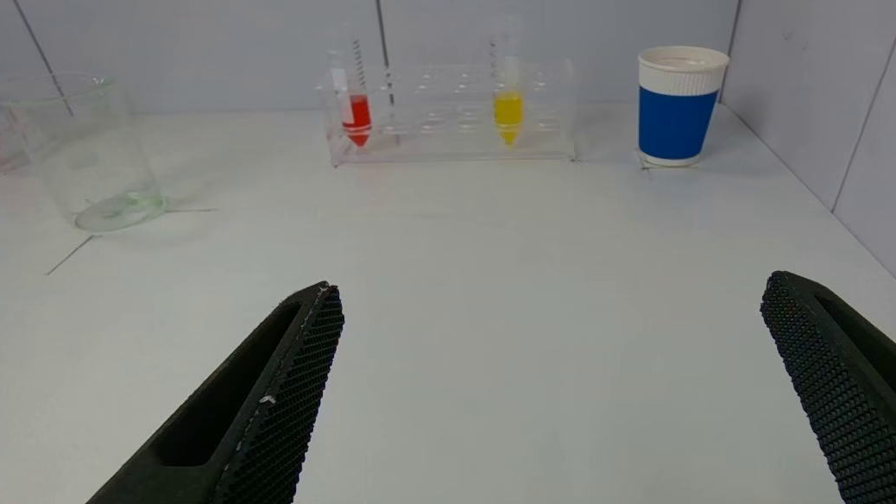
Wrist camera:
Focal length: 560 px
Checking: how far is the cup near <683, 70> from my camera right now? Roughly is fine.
Roughly 46 centimetres from the viewpoint.
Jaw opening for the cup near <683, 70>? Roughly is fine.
I'd estimate 6 centimetres.
